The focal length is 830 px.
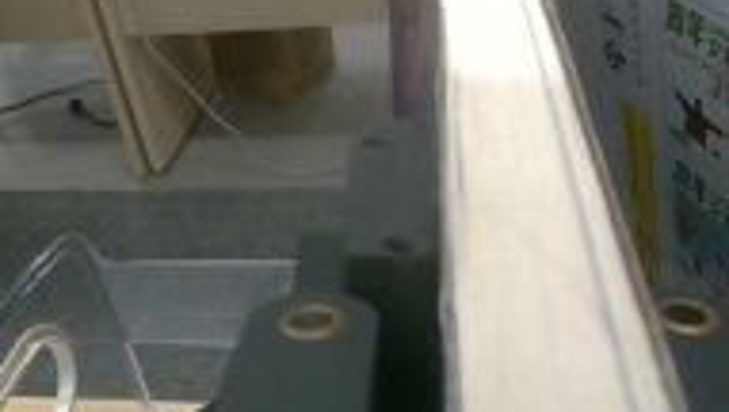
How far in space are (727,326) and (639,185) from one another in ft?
0.385

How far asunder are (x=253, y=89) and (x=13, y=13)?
0.567m

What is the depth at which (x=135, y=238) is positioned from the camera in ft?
5.324

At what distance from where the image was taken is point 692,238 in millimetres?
172

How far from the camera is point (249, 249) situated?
1556 millimetres

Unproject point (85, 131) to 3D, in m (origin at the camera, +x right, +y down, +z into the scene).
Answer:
(-0.665, -0.181, 1.988)

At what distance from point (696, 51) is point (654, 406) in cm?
10.3

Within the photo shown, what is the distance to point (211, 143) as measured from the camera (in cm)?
186.8

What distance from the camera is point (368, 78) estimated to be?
6.682ft

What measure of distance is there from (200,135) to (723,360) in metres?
1.886

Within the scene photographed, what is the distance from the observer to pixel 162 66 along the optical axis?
5.740ft

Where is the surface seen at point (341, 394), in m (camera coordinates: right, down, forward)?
(-0.002, 0.014, 0.065)

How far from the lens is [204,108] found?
1.959 meters

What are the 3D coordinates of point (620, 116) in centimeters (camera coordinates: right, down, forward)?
(5.6, -2.0, 18.0)

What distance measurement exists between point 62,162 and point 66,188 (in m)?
0.117

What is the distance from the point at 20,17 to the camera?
161.9 cm

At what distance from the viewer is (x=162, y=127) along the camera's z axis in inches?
70.31
